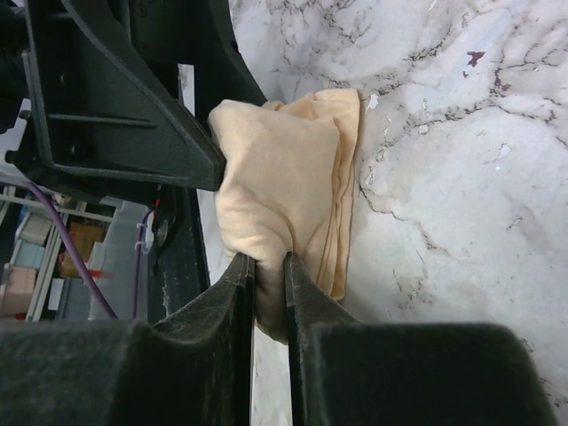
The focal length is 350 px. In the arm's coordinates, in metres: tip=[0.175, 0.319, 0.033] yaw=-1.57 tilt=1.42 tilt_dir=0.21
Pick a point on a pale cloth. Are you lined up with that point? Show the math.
Pale cloth: pixel (285, 197)
Where the gripper would land if it went straight down: (273, 261)
Gap right in the image ≈ 0.017 m
Gap up in the image ≈ 0.022 m
Image right, in the arm's axes = (cos(yaw), sin(yaw)) = (cos(-1.57), sin(-1.57)) = (0.001, -1.000)
Image up, in the arm's axes = (-sin(yaw), cos(yaw)) = (1.000, 0.001)
Move = gap right × image right + gap up × image up = 0.017 × (0.001, -1.000) + 0.022 × (1.000, 0.001) = (0.022, -0.017) m
New position = tip + move = (0.175, 0.319) + (0.022, -0.017) = (0.197, 0.302) m
Distance to move = √(0.022² + (-0.017)²) = 0.028 m
Lined up (within 0.02 m)? 0.028 ≥ 0.02, so no
